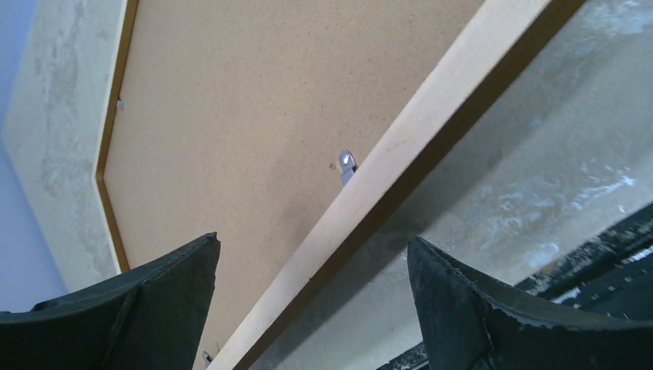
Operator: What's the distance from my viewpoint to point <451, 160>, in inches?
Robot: 8.8 inches
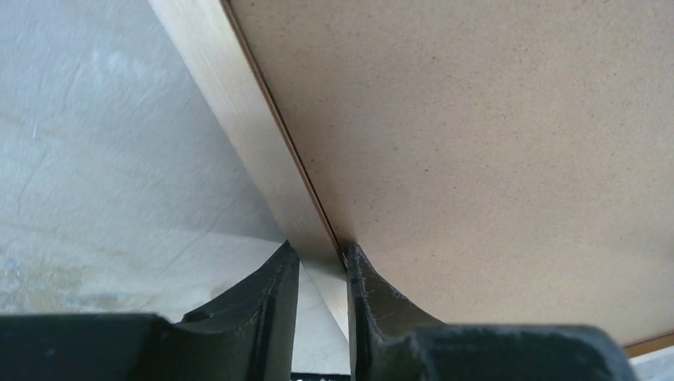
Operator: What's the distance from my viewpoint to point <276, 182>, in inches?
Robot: 4.9 inches
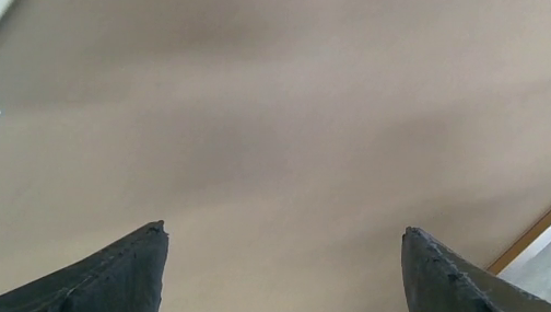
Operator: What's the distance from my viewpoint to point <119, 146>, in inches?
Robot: 8.2 inches
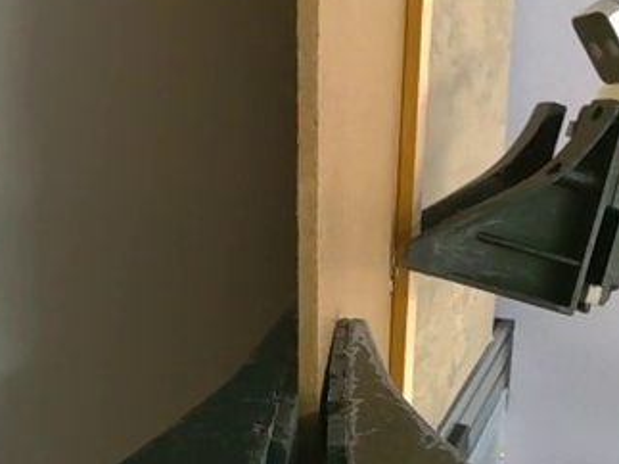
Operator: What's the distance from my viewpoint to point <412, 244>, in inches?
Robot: 14.7 inches
